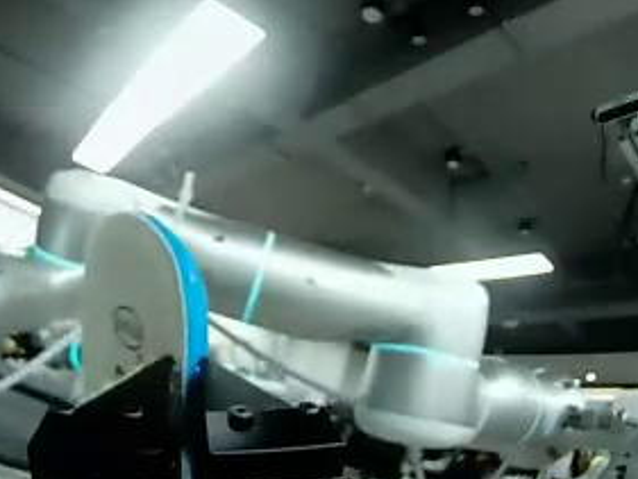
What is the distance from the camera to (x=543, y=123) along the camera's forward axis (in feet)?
8.540

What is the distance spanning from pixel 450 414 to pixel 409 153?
279.5 centimetres

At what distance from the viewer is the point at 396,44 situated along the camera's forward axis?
2.243m

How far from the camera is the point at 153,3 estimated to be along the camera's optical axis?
218.4 cm

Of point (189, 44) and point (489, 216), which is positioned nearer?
point (189, 44)

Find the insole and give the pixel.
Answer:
(178, 293)

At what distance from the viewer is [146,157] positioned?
369.0 cm

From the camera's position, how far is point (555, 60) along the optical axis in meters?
2.132

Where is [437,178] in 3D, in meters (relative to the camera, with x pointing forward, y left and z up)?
(3.348, -0.854, 0.411)

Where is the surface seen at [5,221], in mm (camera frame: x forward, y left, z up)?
(3944, 3004, 129)

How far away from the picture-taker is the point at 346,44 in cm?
237.1

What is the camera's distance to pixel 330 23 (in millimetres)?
2250

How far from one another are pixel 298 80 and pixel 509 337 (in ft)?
13.316

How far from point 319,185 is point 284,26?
4.987ft

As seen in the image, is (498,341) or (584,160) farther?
(498,341)

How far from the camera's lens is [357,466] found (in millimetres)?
2214

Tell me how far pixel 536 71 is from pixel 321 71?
3.963 feet

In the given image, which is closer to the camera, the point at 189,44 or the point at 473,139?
the point at 189,44
